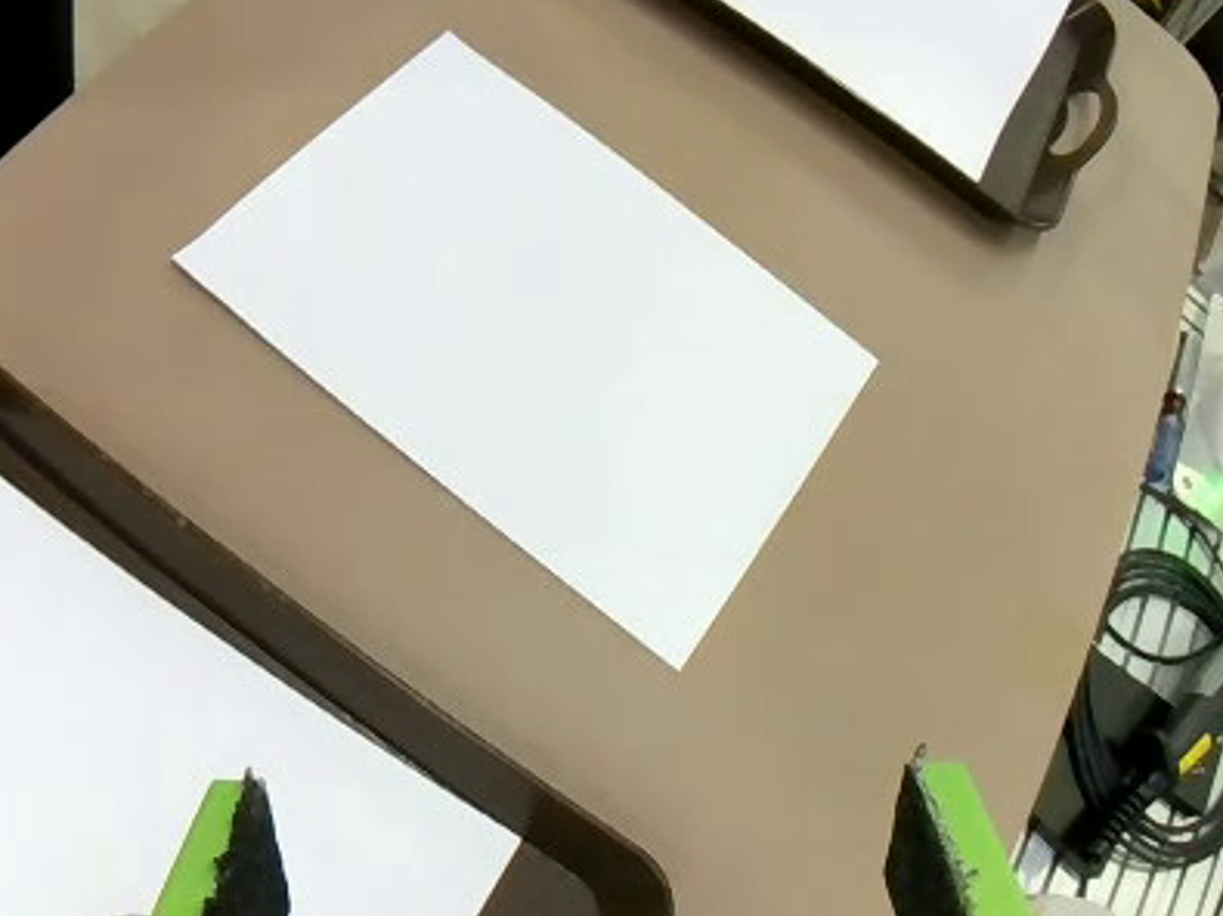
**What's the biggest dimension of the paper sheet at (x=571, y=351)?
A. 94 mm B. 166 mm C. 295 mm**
C. 295 mm

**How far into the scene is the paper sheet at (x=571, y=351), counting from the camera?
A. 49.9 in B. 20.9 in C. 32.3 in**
B. 20.9 in

